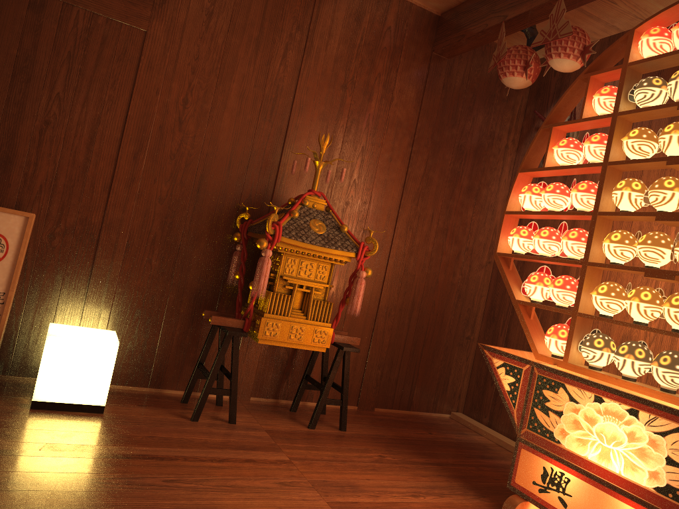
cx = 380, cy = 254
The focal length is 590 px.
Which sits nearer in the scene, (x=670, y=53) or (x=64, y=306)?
(x=670, y=53)

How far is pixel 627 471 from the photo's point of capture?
2008 mm

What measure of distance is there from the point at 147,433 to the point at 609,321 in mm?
1947

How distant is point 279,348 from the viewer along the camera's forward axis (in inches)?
133

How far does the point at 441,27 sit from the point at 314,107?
1.00m

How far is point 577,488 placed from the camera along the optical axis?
217 cm

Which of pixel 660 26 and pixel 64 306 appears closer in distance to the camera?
pixel 660 26

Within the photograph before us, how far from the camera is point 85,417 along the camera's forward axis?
247 centimetres

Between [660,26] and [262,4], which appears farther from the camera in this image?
[262,4]

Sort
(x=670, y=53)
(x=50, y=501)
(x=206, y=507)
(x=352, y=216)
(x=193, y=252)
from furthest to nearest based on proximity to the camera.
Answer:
(x=352, y=216) > (x=193, y=252) > (x=670, y=53) > (x=206, y=507) > (x=50, y=501)

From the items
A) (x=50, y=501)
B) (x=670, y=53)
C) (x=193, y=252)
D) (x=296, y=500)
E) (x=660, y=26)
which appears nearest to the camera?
(x=50, y=501)

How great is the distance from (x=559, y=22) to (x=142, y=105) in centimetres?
203

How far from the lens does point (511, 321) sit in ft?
12.4

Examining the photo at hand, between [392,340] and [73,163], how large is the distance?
2.04 m

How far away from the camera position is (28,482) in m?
1.80

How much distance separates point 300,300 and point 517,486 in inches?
52.2

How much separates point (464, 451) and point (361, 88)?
2160 mm

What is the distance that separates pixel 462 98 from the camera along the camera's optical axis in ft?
12.6

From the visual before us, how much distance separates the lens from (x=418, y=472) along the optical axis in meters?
2.67

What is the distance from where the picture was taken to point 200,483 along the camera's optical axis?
2.05m

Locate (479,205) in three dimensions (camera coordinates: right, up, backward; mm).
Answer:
(669, 328, -3950)

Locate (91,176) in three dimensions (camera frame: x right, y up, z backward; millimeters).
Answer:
(-1411, 381, -2864)

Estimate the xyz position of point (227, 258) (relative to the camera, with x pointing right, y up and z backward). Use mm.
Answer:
(-833, -24, -3196)
